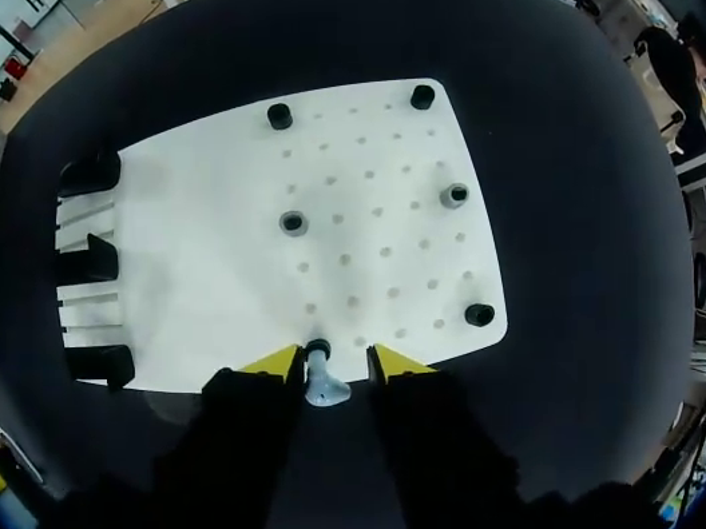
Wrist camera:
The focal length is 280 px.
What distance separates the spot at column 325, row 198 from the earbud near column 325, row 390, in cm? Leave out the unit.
8.8
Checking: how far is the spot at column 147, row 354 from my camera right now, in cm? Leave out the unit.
12.7
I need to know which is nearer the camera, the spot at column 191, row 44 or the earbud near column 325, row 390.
earbud near column 325, row 390
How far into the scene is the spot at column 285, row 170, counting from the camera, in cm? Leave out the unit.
13.6
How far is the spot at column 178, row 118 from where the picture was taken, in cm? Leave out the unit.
14.1
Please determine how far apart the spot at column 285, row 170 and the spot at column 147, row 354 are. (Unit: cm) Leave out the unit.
13.3
